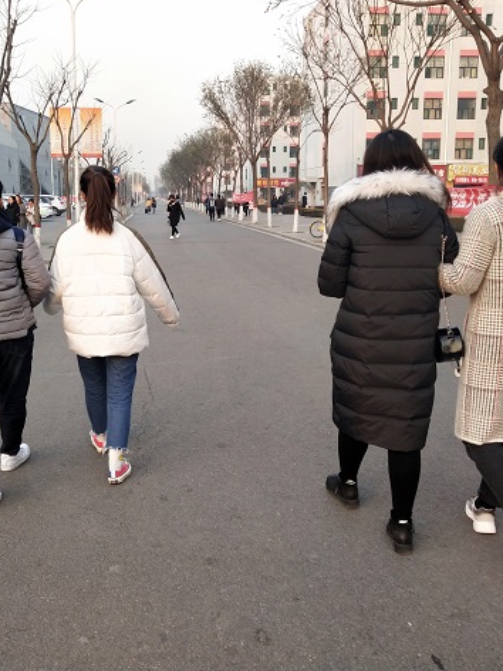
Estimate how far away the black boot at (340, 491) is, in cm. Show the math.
Endpoints: (325, 484), (359, 497)
Real size ≈ 17.8 cm
Size in the image = √((359 - 325)² + (497 - 484)²) = 36 px
Focal length ≈ 790 px
Distance from the camera = focal length × real size / size in the image = 790 × 17.8 / 36 = 390.6 cm
